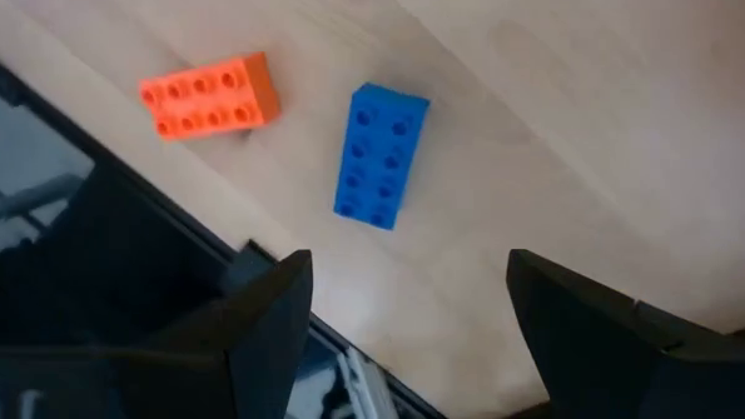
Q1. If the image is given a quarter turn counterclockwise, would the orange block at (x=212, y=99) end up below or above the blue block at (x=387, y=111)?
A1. below

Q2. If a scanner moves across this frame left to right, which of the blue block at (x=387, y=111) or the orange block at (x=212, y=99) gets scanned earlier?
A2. the orange block

